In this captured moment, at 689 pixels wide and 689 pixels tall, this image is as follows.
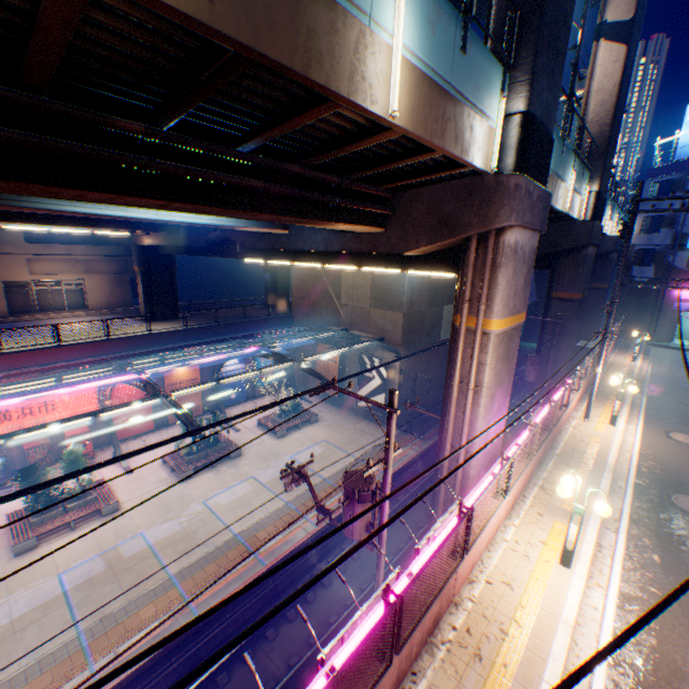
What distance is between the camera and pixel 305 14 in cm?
464

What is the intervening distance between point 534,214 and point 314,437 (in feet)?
64.0

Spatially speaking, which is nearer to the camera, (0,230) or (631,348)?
(631,348)

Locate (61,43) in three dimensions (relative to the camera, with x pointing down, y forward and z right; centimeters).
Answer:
(-355, 406, -333)

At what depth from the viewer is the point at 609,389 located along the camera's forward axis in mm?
19703

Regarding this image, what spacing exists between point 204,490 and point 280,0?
2053 centimetres

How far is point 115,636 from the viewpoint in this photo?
11.8 metres

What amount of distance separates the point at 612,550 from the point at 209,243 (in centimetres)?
2403

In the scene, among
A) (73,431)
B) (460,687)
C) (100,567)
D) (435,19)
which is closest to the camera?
(460,687)

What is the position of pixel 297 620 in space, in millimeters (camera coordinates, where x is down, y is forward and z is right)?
(11040, 13773, -1872)

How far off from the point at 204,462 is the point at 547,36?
23.6 m

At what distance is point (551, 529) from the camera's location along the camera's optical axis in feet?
30.3

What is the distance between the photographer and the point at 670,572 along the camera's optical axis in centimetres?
834

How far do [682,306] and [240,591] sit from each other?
42468 millimetres

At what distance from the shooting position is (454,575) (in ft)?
22.8

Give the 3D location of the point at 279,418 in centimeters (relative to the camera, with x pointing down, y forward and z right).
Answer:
(554, 2586, -489)

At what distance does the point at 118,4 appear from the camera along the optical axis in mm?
3895

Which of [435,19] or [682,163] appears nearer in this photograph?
[435,19]

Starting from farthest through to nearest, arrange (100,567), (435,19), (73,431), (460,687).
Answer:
(73,431), (100,567), (435,19), (460,687)

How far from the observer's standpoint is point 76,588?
44.0ft

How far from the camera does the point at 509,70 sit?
9.47 meters

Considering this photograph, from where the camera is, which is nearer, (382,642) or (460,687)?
(382,642)

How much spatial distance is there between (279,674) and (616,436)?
1577 cm
